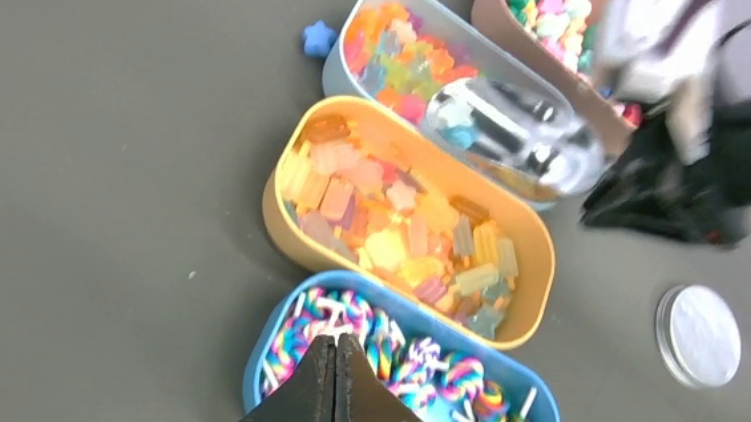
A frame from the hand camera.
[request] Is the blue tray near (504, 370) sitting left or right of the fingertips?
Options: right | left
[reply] right
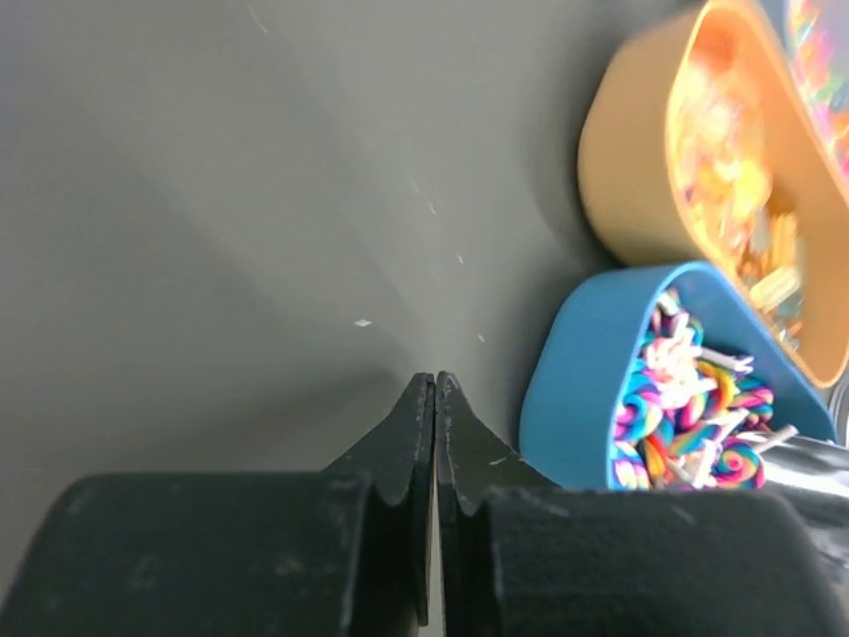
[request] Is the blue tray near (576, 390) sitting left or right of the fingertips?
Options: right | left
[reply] right
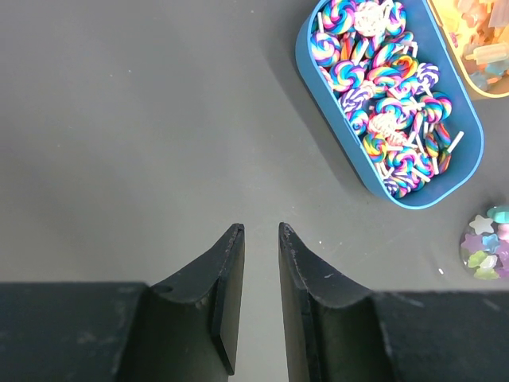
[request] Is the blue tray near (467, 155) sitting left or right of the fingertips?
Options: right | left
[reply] right
